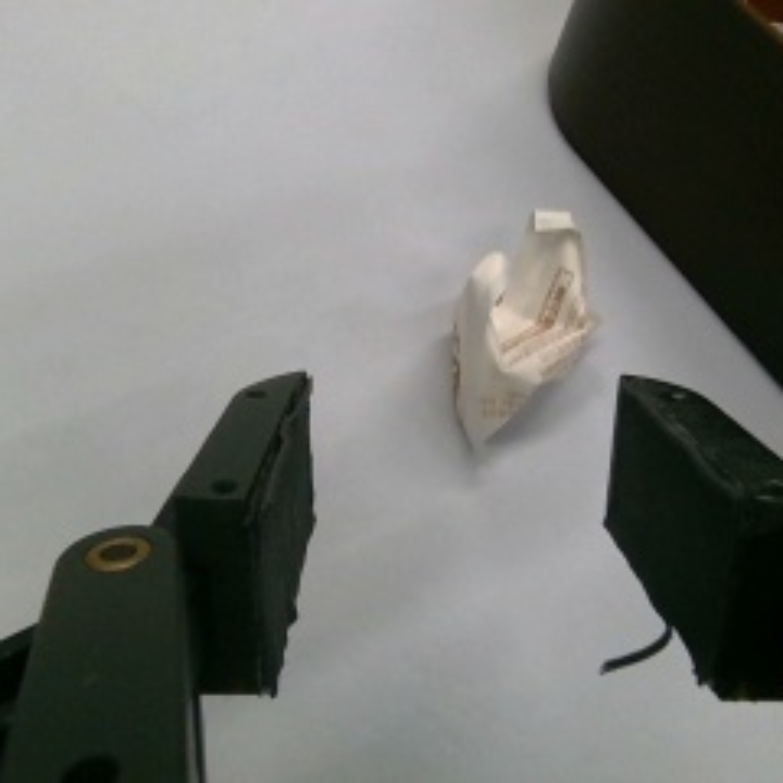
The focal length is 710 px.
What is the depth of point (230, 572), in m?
0.071
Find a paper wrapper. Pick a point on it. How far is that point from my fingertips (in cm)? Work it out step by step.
Where the fingertips would meet: at (461, 438), depth ≈ 11.4 cm
Paper wrapper: at (523, 318), depth ≈ 15.8 cm
Forward = object depth - fingertip depth = 15.8 - 11.4 = 4.4 cm
Right of the fingertips ≈ 1.8 cm
Down from the fingertips ≈ -2.4 cm
Total distance = √(forward² + right² + down²) = √(4.4² + 1.8² + (-2.4)²) = 5.3 cm
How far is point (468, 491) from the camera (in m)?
0.158
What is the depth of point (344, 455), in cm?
15.8
